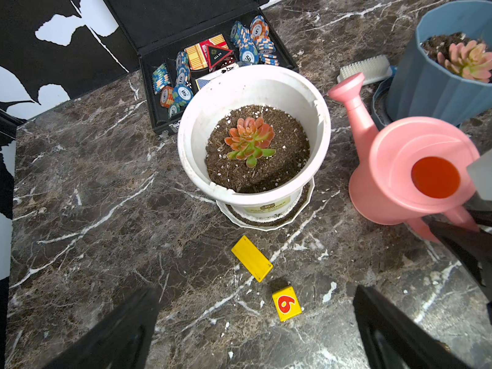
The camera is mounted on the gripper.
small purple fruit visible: false
the flat yellow block at (251,258) offset from the jaw tips along pointing direction (inches): 6.0
left/right shift for the pink watering can at (393,159) (inches): 5.6 to the right
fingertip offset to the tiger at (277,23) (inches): not found
the yellow cube at (285,303) lateral side relative to the gripper: right
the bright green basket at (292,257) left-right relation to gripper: no bright green basket visible
forward reach from the fingertips to the orange-and-green succulent at (249,141) (inches): 6.7
